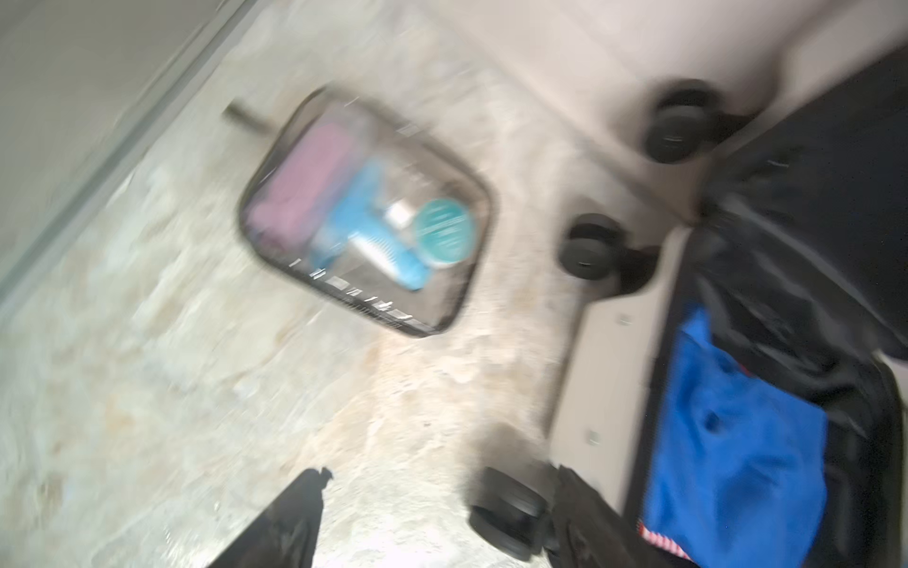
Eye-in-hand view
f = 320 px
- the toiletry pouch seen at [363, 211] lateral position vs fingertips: 6 cm left
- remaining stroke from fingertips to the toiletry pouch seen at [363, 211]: 22 cm
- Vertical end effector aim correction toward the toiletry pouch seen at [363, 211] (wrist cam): up
